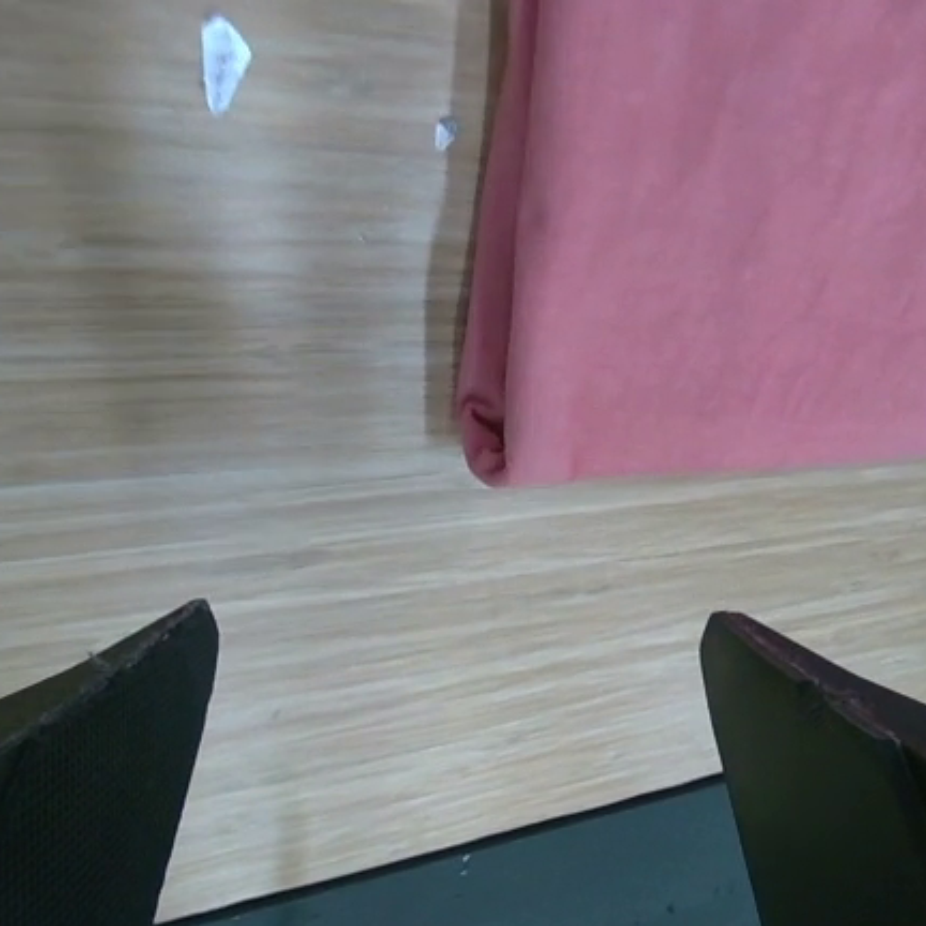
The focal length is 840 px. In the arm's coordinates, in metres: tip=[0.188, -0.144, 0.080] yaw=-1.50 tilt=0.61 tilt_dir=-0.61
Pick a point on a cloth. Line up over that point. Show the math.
Cloth: pixel (789, 234)
Going straight down, the gripper lands at: (354, 487)
Gap right in the picture ≈ 0.111 m
Gap up in the picture ≈ 0.057 m
Picture right, in the arm's axes = (cos(yaw), sin(yaw)) = (cos(-1.50), sin(-1.50)) = (0.071, -0.997)
Picture up, in the arm's axes = (-sin(yaw), cos(yaw)) = (0.997, 0.071)
Move = gap right × picture right + gap up × picture up = 0.111 × (0.071, -0.997) + 0.057 × (0.997, 0.071) = (0.065, -0.107) m
New position = tip + move = (0.188, -0.144) + (0.065, -0.107) = (0.253, -0.251) m
Distance to move = √(0.065² + (-0.107)²) = 0.125 m
Lined up already (within 0.02 m)? 0.125 ≥ 0.02, so no
